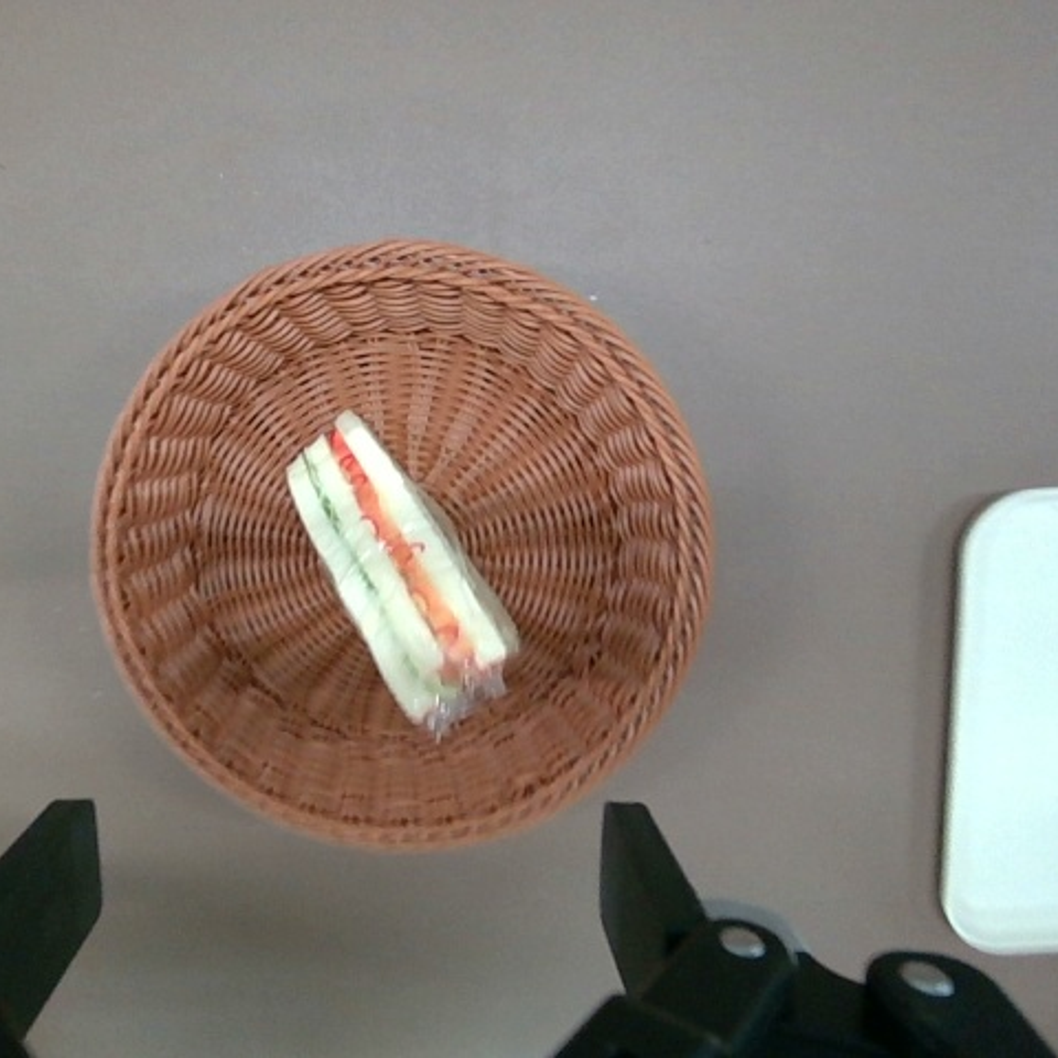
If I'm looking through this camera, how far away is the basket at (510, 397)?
42.7 centimeters from the camera.
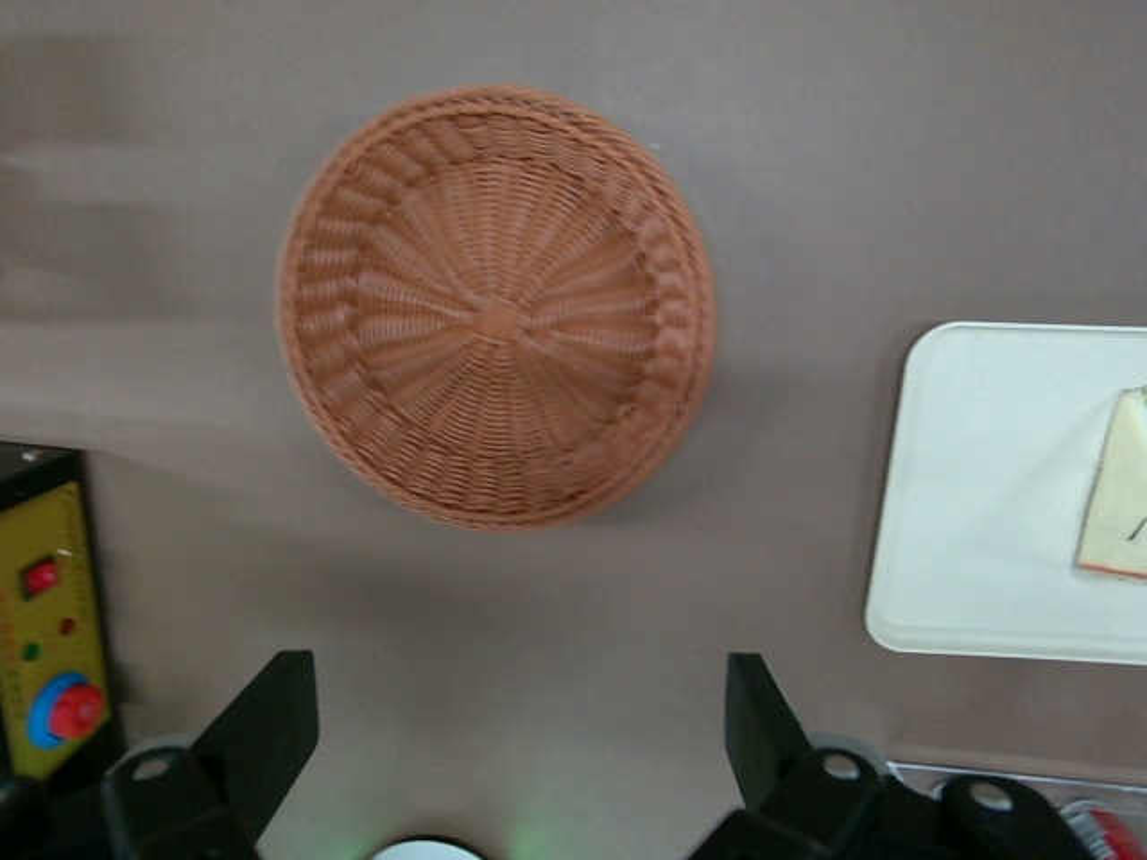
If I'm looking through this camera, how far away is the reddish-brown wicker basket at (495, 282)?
49.0 centimeters from the camera.
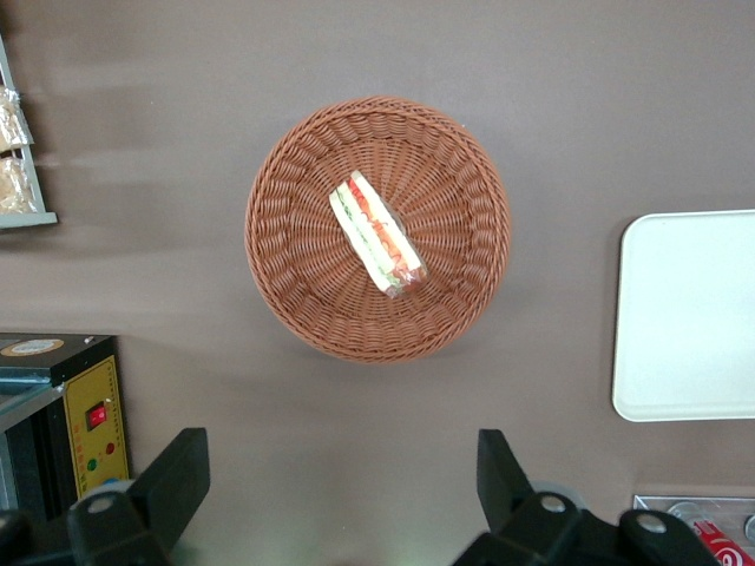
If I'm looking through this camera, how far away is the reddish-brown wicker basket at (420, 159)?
52.5 centimeters from the camera.
